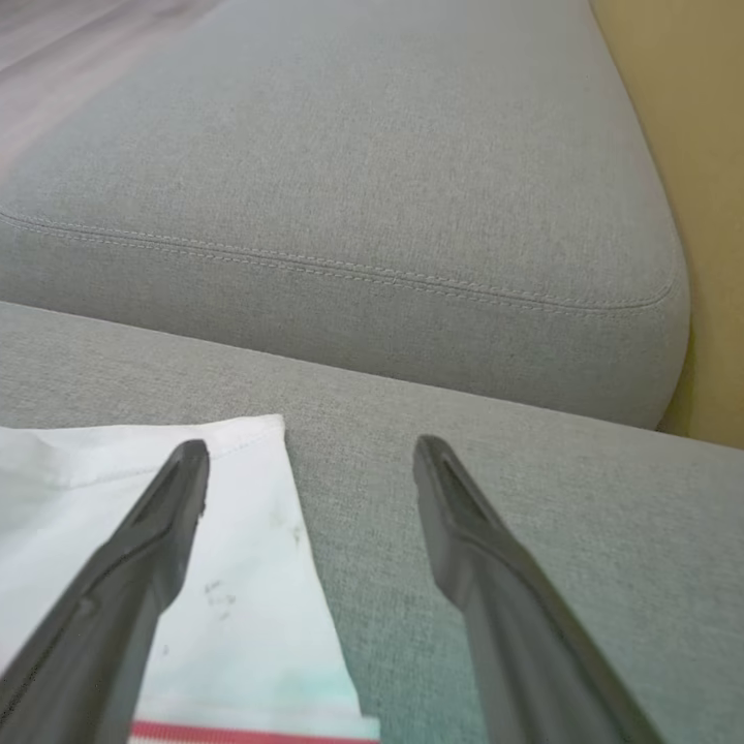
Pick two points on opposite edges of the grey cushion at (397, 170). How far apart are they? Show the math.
Actual size ~ 48.4 cm
Endpoints: (83, 109), (673, 225)
Apparent size = sqrt((673 - 83)**2 + (225 - 109)**2) = 601 px
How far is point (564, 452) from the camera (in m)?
0.20
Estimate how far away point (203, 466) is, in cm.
10.0
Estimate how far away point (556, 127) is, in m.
0.41
